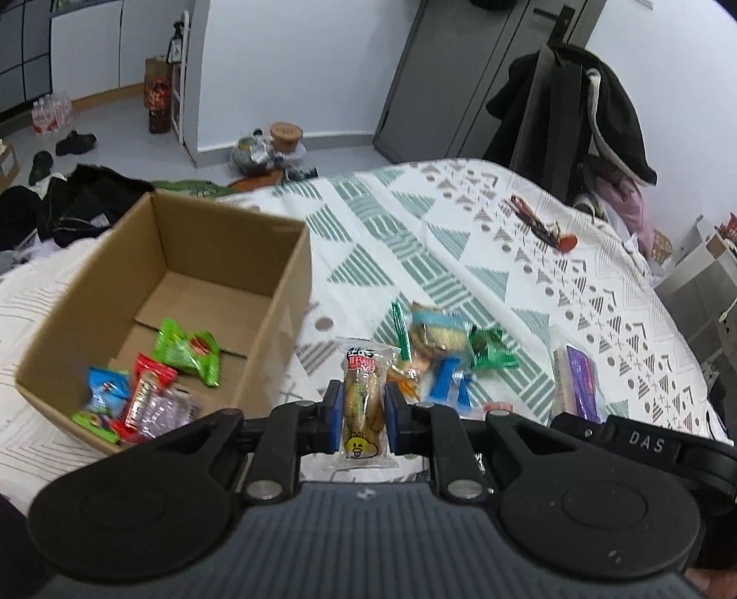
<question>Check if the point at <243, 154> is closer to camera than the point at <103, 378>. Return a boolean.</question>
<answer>False</answer>
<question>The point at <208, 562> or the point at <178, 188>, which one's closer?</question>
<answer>Looks like the point at <208, 562>.</answer>
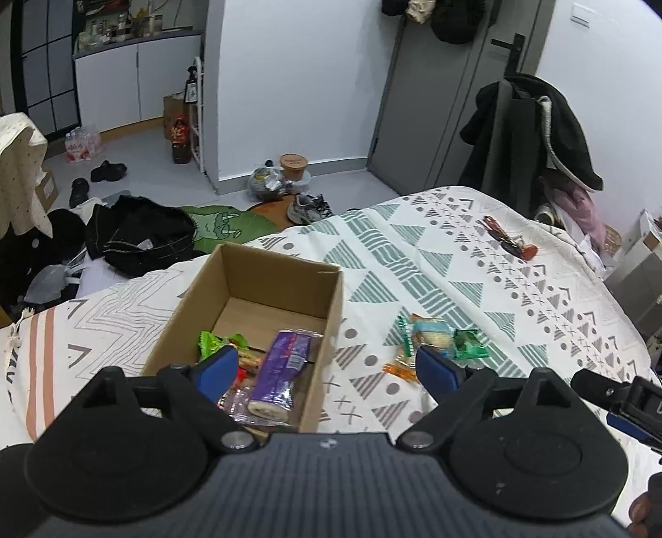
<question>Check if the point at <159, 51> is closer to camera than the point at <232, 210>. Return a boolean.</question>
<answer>False</answer>
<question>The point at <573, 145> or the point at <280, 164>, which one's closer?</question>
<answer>Looks like the point at <573, 145>.</answer>
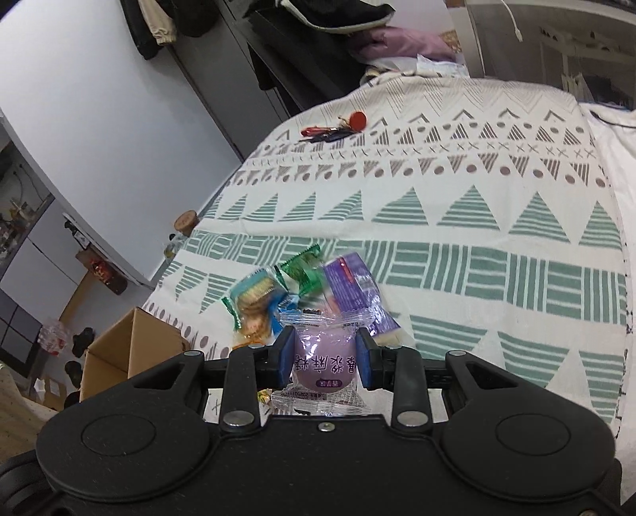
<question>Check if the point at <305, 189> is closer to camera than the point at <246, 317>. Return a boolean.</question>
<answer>False</answer>
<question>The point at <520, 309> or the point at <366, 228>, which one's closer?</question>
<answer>Looks like the point at <520, 309>.</answer>
